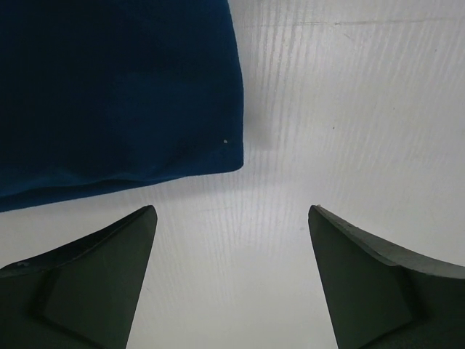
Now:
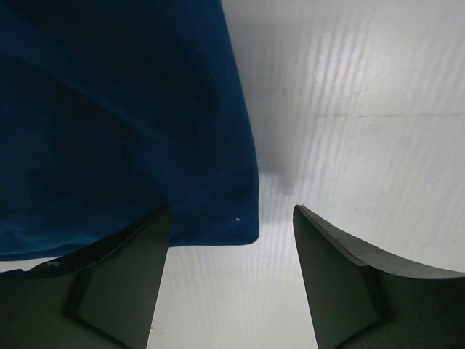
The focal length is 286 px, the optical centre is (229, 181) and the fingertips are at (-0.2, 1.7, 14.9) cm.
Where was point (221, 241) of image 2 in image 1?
[205, 168]
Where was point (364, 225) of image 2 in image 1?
[340, 145]
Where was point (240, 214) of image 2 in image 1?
[226, 137]
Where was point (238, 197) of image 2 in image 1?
[224, 114]
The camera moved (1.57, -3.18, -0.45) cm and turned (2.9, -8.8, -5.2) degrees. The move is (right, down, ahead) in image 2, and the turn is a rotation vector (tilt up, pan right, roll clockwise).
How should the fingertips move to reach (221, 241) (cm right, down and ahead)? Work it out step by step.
Match in image 1: (205, 168)
Lens distortion: small
Corrected for the turn = (205, 168) rotated by (-2.9, 8.8, 5.2) degrees = (250, 182)
Disparity in y = 182 - 241 = -59 px
Pixels from centre = 182 - 181 = 1 px
Depth = (focal length × move down - pixels from centre × move ahead) / disparity = (286 × (-3.18) - 1 × (-0.45)) / (-59) = (-909.48 - (-0.45)) / (-59) = -909.03 / (-59) = 15.4 cm
Right of the camera = (x - centre x) × depth / focal length = (221 - 229) × 15.4 / 286 = -0.4 cm
Down from the camera = (y - centre y) × depth / focal length = (241 - 181) × 15.4 / 286 = 3.2 cm
From the fingertips = (right, down, depth) - fingertips = (-0.4, 3.2, 15.4) - (-0.2, 1.7, 14.9) = (-0.2, 1.5, 0.5) cm
If I closed now, would that point be between the fingertips? maybe
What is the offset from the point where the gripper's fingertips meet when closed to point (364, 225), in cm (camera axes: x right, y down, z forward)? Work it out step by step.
Match in image 1: (340, 145)
Lens distortion: small
Corrected for the turn = (340, 145) rotated by (-2.9, 8.8, 5.2) degrees = (396, 170)
Disparity in y = 170 - 225 = -55 px
Pixels from centre = 170 - 181 = -11 px
Depth = (focal length × move down - pixels from centre × move ahead) / disparity = (286 × (-3.18) - (-11) × (-0.45)) / (-55) = (-909.48 - 4.95) / (-55) = -914.43 / (-55) = 16.6 cm
Right of the camera = (x - centre x) × depth / focal length = (364 - 229) × 16.6 / 286 = 7.8 cm
Down from the camera = (y - centre y) × depth / focal length = (225 - 181) × 16.6 / 286 = 2.6 cm
From the fingertips = (right, down, depth) - fingertips = (7.8, 2.6, 16.6) - (-0.2, 1.7, 14.9) = (8.0, 0.9, 1.7) cm
If I closed now, would that point be between the fingertips? no
